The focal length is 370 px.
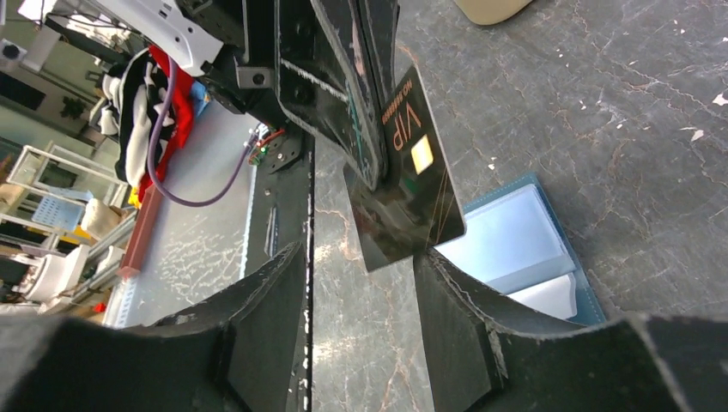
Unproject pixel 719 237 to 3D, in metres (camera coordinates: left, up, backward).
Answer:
(-0.194, -0.016, -0.199)

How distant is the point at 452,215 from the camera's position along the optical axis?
0.108 metres

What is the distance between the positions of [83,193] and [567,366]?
14.400ft

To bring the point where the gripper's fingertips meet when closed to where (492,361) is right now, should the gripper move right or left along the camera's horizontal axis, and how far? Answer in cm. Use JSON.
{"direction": "right", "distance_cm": 2.2}

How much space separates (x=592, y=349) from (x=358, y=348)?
0.993 feet

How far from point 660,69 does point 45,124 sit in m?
5.523

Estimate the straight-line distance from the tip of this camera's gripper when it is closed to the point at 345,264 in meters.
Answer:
0.227

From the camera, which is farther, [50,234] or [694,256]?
[50,234]

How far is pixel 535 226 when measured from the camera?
0.251m

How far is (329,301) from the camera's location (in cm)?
36.6

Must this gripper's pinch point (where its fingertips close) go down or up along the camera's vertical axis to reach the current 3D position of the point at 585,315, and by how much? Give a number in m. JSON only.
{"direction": "down", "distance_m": 0.045}

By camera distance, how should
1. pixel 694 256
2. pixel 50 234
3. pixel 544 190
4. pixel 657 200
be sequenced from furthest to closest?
pixel 50 234, pixel 544 190, pixel 657 200, pixel 694 256

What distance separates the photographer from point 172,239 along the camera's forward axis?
2.193 ft

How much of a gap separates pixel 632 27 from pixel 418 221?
0.919 feet

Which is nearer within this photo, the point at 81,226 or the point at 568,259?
the point at 568,259

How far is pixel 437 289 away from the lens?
0.100 meters

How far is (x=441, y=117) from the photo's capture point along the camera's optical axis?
369 mm

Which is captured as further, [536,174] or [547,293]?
[536,174]

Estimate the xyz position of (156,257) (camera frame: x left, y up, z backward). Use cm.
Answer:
(38.1, -9.2, -68.4)

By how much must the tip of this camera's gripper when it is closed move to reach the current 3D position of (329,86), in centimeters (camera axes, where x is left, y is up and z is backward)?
(1.2, 6.7, -0.4)

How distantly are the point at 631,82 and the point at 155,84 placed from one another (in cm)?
88.4

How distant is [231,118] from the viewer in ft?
2.388

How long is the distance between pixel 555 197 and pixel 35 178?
207.50 inches

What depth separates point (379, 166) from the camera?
0.135 m

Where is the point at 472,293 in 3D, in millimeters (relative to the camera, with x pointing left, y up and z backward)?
(-27, -21, -91)

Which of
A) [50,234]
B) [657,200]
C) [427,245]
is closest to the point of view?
[427,245]

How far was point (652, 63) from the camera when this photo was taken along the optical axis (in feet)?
0.848
